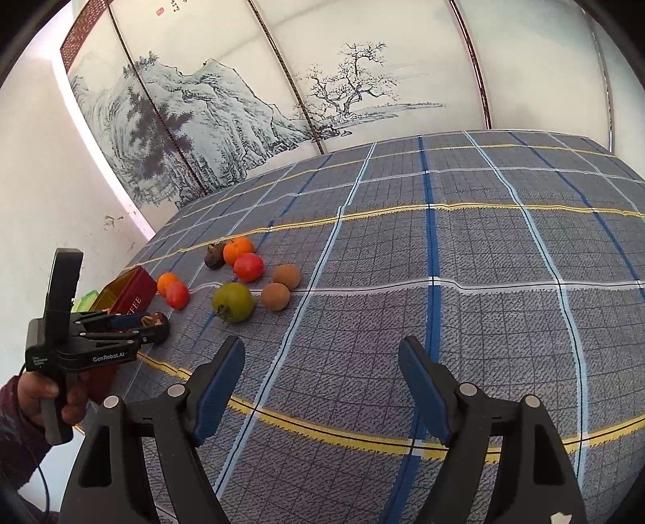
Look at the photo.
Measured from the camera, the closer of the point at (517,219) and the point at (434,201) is the point at (517,219).
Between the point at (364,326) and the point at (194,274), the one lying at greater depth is the point at (194,274).
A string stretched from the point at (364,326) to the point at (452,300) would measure 6 cm.
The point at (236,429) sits 14 cm from the camera.
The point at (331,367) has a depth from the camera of 15 cm.
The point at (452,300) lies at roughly 15 cm from the camera.
